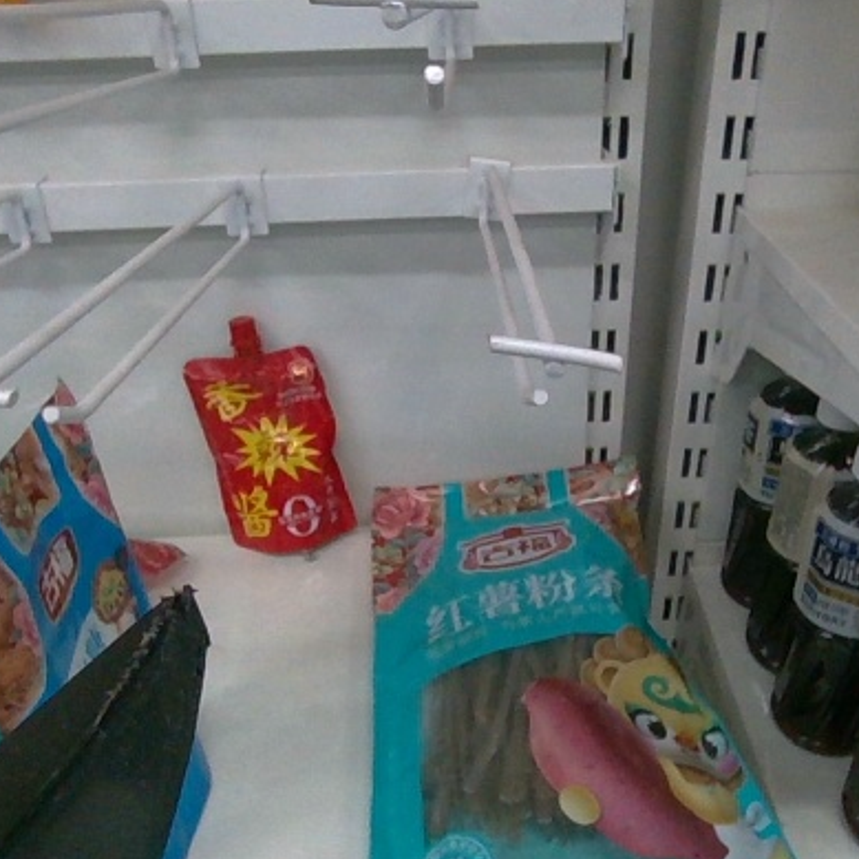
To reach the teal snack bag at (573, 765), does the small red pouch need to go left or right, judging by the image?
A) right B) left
A) right
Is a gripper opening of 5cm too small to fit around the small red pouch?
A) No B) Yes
B) Yes
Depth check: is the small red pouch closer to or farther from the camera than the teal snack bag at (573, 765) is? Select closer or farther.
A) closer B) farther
B) farther
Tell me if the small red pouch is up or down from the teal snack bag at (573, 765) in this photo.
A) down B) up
B) up
